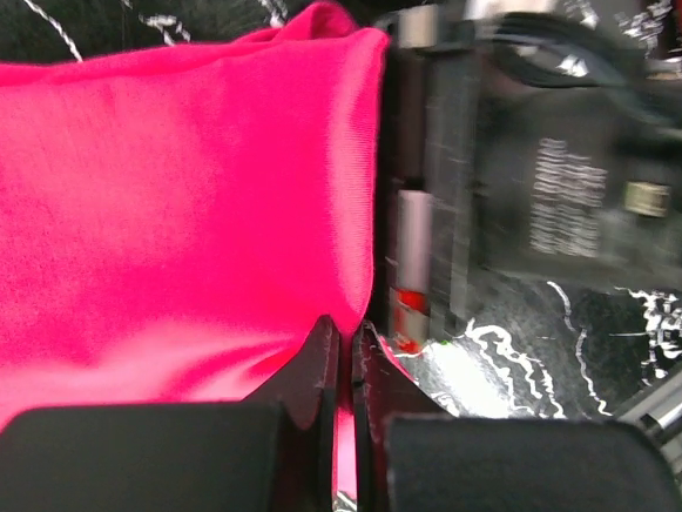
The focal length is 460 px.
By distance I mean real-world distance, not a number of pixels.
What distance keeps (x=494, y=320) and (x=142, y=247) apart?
0.622 ft

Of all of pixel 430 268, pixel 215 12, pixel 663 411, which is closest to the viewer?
pixel 430 268

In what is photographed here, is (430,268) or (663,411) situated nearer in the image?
(430,268)

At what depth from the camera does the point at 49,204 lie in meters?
0.166

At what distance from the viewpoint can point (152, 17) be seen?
16.9cm

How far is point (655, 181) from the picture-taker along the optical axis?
0.104m

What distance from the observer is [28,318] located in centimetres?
17.8

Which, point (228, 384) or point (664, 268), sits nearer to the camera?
point (664, 268)

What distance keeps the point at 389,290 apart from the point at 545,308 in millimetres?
167

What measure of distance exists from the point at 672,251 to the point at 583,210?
0.071ft

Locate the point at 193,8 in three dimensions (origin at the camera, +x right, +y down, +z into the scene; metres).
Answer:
(-0.054, -0.091, 0.171)

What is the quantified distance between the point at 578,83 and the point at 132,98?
0.138 metres

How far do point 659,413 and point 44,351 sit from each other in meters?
0.402

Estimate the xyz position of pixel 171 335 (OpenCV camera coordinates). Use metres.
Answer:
(-0.064, 0.030, 0.174)

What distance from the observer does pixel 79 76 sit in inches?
6.16

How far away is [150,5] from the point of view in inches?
6.59

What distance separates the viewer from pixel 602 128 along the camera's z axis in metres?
0.111

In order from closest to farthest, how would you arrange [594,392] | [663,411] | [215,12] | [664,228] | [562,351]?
1. [664,228]
2. [215,12]
3. [562,351]
4. [594,392]
5. [663,411]

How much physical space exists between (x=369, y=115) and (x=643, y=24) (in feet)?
0.589

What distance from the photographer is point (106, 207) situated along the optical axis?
16.4cm

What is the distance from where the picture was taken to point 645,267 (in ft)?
0.363

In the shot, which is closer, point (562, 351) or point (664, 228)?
point (664, 228)

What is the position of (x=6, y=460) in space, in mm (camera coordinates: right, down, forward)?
(-24, 15, 32)
